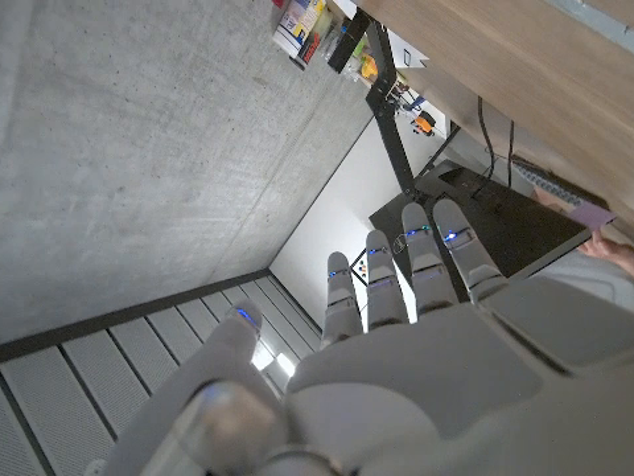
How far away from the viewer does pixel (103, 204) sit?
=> 1.05 metres
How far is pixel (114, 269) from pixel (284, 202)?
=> 1.29 metres
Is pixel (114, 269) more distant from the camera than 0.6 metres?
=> Yep
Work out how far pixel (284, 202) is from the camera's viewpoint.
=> 2.35 metres
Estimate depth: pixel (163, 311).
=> 1.75 metres
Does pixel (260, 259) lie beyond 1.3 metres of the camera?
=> Yep
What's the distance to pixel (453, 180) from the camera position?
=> 1.09 metres
